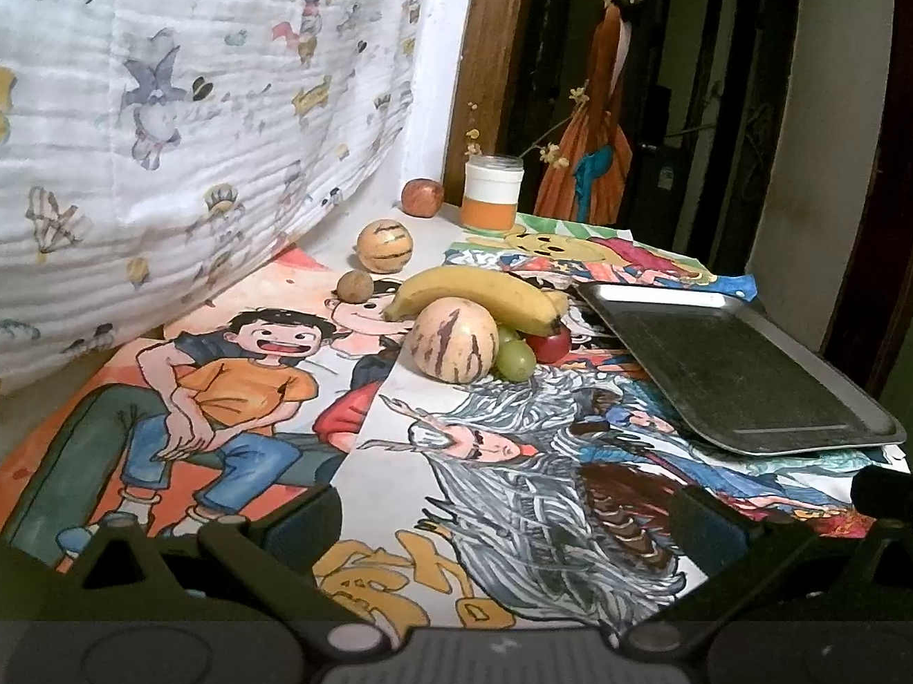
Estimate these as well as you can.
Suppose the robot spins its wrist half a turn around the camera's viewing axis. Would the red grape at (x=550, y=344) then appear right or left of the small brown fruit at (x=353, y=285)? left
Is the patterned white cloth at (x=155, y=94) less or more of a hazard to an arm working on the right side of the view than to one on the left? less
